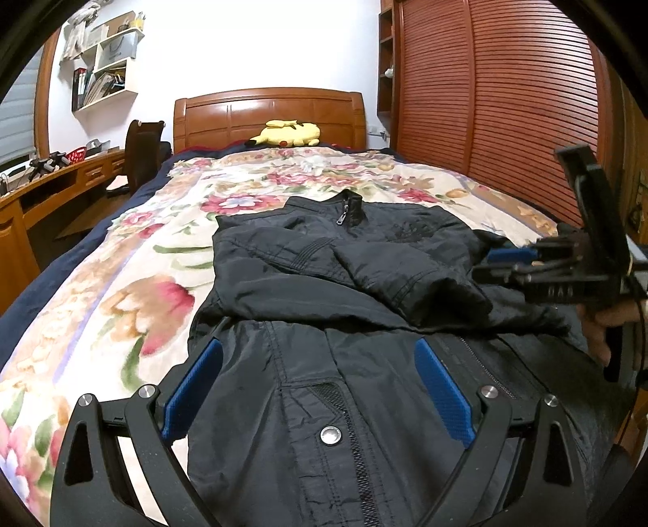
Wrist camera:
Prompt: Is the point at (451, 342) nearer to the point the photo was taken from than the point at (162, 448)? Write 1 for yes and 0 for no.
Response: 0

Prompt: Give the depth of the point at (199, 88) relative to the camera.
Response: Approximately 132.7 centimetres

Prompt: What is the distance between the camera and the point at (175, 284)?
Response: Approximately 31.4 centimetres

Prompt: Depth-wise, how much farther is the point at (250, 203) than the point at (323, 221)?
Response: Approximately 14.9 centimetres

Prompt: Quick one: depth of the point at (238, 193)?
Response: Approximately 71.9 centimetres

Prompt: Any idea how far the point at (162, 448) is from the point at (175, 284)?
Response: Approximately 31.6 centimetres

